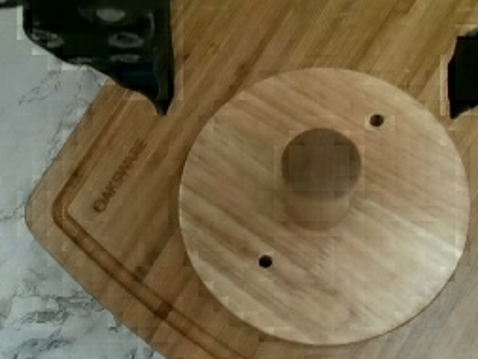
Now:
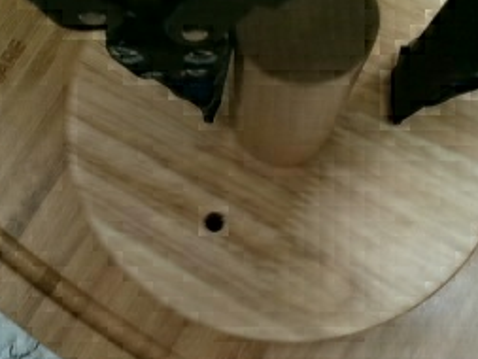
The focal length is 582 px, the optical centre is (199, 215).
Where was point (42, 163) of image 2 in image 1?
[159, 227]
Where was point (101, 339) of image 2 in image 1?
[201, 351]
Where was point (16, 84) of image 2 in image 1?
[140, 170]
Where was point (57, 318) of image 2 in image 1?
[171, 336]
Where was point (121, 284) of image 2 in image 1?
[216, 313]
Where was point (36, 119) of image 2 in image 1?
[155, 196]
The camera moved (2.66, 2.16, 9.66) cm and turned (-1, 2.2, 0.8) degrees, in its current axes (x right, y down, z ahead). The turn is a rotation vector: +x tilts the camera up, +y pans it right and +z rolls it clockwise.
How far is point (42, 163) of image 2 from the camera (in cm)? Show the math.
In image 1: (159, 227)
Lens distortion: small
Corrected for the turn = (159, 227) rotated by (1, -2.2, -0.8) degrees = (137, 218)
Parallax in x = 137 − 42 = 95 px
Pixels from centre = 137 − 199 = -62 px
Depth = (focal length × move right − pixels from centre × move ahead) ÷ parallax = (582 × 2.66 − (-62) × 9.66) ÷ 95 = (1548.12 − (-598.92)) ÷ 95 = 2147.04 ÷ 95 = 22.6 cm
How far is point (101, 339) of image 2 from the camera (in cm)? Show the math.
In image 1: (201, 351)
Lens distortion: small
Corrected for the turn = (201, 351) rotated by (1, -2.2, -0.8) degrees = (181, 341)
Parallax in x = 181 − 101 = 80 px
Pixels from centre = 181 − 199 = -18 px
Depth = (focal length × move right − pixels from centre × move ahead) ÷ parallax = (582 × 2.66 − (-18) × 9.66) ÷ 80 = (1548.12 − (-173.88)) ÷ 80 = 1722 ÷ 80 = 21.5 cm
